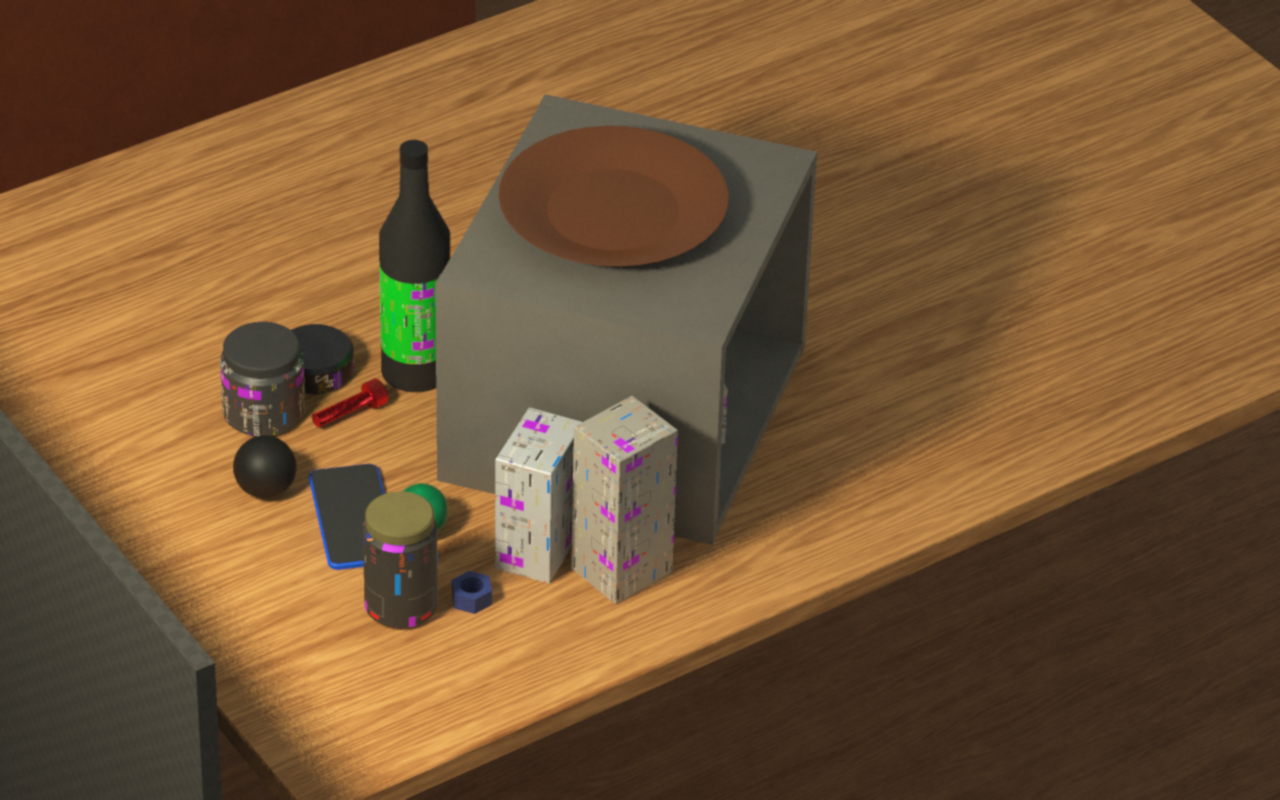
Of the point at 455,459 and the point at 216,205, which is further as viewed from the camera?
the point at 216,205

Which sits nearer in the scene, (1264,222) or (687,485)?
(687,485)

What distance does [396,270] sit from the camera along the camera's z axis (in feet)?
15.46

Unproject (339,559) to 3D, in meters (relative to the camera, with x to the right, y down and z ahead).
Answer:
(-0.309, 0.164, 4.595)

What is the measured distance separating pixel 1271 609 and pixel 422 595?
1.67 m

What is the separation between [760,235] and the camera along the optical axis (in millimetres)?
4606

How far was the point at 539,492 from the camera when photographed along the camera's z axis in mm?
4511

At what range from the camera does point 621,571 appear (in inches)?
178.78

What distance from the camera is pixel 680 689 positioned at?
5.66 m

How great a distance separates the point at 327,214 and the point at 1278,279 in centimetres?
107.2

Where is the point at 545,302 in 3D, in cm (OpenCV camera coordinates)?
(-9.6, -9.9, 451.3)

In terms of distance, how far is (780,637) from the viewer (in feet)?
18.83

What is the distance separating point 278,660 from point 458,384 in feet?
1.15

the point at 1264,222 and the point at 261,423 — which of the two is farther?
the point at 1264,222

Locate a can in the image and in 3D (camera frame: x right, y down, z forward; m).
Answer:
(325, 357), at (-0.338, -0.046, 4.801)

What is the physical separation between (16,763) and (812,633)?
4.592 feet

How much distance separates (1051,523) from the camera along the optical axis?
5.92m

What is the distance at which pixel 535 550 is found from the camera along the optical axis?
456.4 centimetres

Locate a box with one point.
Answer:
[623, 499]
